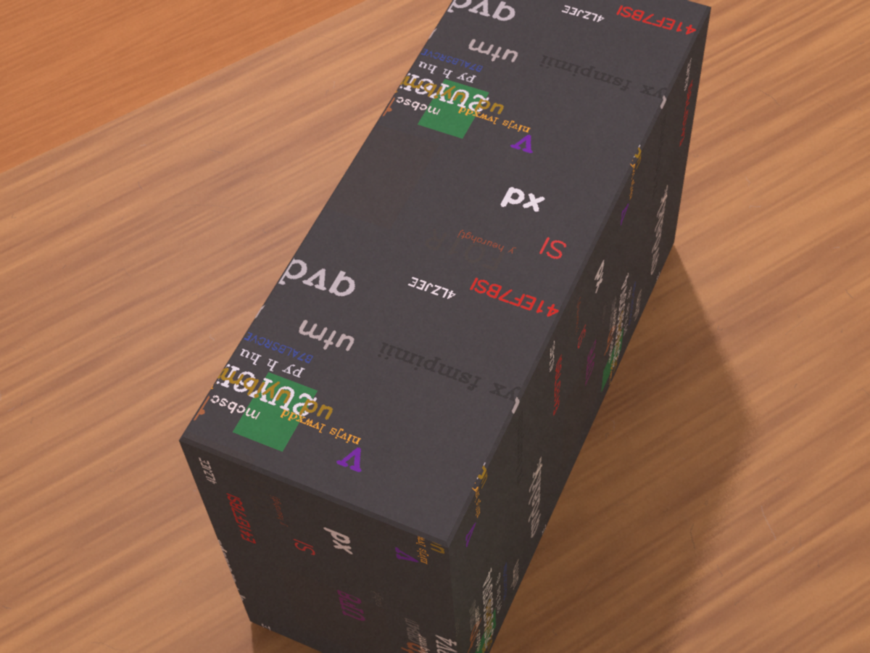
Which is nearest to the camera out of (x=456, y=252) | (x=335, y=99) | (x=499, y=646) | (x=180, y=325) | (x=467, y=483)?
(x=467, y=483)

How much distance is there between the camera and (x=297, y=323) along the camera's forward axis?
306mm

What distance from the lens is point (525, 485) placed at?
0.334 meters

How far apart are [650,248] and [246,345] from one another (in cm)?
13.6

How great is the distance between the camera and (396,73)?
479 mm

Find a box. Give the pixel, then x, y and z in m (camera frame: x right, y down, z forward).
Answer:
(452,326), at (0.004, 0.000, 0.304)

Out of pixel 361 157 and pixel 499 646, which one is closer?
pixel 361 157

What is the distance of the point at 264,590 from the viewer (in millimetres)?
348

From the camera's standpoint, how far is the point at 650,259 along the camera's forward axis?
40.0 centimetres

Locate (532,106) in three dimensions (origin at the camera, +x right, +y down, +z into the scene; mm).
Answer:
(23, -52, 338)

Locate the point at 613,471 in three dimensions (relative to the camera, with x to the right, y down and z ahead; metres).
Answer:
(0.049, 0.040, 0.393)

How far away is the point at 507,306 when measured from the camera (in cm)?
30.6

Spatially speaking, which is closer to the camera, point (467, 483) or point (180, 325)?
point (467, 483)

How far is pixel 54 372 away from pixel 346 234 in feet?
0.460

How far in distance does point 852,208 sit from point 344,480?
0.732ft

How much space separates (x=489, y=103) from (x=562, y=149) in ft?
0.073

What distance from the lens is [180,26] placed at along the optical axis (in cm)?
142.4

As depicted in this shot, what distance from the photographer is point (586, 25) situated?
0.352 m
